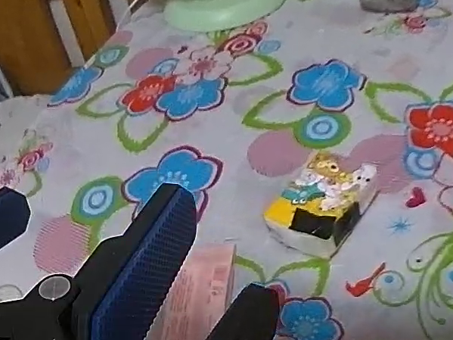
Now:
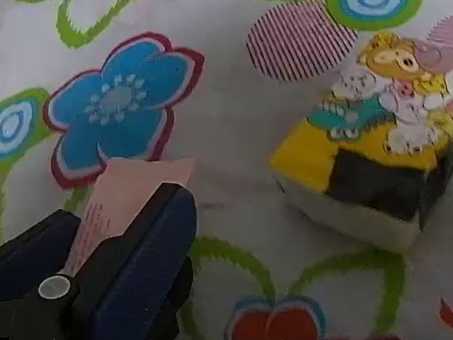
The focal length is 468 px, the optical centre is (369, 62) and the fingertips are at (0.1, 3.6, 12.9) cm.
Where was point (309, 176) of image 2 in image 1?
[282, 222]
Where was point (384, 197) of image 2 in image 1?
[317, 230]
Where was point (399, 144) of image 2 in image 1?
[325, 206]
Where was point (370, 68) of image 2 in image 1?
[314, 170]
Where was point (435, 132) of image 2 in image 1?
[343, 200]
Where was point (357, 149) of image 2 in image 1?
[305, 208]
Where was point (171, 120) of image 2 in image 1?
[206, 197]
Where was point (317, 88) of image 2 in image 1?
[287, 180]
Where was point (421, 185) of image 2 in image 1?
[334, 224]
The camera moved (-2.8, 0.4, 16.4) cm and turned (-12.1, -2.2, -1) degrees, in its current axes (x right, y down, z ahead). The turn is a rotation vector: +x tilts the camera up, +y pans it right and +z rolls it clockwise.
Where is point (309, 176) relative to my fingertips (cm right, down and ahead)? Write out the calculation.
In image 1: (282, 222)
Lens distortion: too large to triangulate
Estimated depth ~ 13.9 cm
Right of the camera = (x - centre x) * depth / focal length = (309 - 369) * 13.9 / 468 = -1.8 cm
Down from the camera = (y - centre y) * depth / focal length = (176 - 62) * 13.9 / 468 = 3.4 cm
From the fingertips = (right, down, depth) - fingertips = (-1.8, 3.4, 13.9) - (0.1, 3.6, 12.9) = (-1.9, -0.2, 1.0) cm
Between the fingers? maybe
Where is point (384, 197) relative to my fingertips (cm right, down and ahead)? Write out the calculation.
In image 1: (317, 230)
Lens distortion: too large to triangulate
Estimated depth ~ 13.3 cm
Right of the camera ~ 0.4 cm
Down from the camera ~ 4.0 cm
From the fingertips = (right, down, depth) - fingertips = (0.4, 4.0, 13.3) - (0.1, 3.6, 12.9) = (0.3, 0.4, 0.4) cm
Between the fingers? yes
